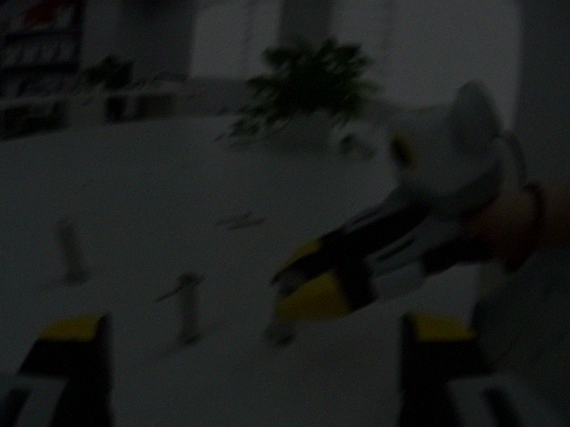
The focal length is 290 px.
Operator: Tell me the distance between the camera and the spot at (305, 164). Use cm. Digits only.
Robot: 72.2
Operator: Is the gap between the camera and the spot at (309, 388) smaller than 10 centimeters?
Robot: no
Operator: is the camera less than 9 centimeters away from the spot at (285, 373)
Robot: no
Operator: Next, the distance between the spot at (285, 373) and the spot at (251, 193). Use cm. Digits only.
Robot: 34.6
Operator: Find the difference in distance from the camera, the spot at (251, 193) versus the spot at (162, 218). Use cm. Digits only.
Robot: 12.2
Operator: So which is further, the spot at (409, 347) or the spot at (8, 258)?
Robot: spot at (8, 258)
